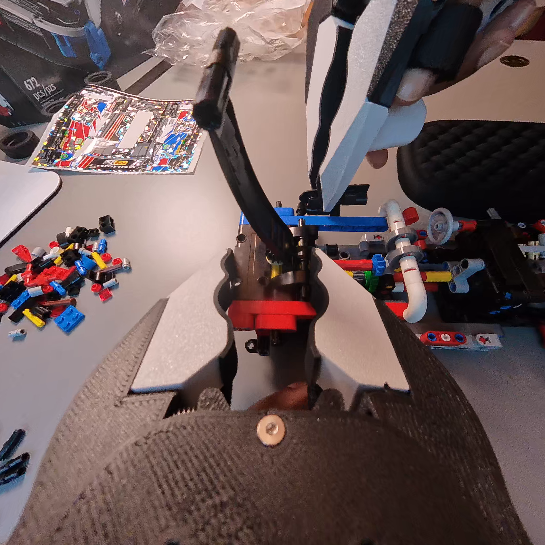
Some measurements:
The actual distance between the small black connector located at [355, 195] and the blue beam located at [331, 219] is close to 2.2 cm.
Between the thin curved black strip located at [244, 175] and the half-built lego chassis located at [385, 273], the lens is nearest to the thin curved black strip.
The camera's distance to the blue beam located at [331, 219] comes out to 16.0 cm.
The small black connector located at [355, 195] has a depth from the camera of 15.7 cm.
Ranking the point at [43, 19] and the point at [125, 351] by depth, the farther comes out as the point at [43, 19].
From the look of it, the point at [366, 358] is 7.0 cm from the camera.
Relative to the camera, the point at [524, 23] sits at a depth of 12.0 cm.
